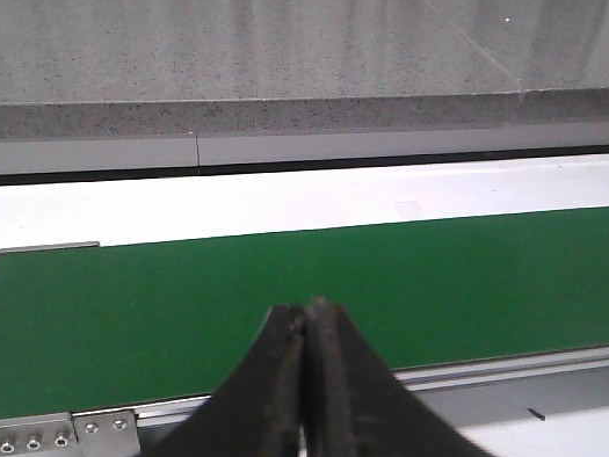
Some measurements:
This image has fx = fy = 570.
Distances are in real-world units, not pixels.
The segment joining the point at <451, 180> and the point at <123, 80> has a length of 390 mm.
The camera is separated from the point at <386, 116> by 640 mm.
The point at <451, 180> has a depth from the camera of 673 mm.
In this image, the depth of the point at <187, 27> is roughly 763 mm.
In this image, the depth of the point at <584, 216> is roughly 504 mm.
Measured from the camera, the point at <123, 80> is 622 mm away.
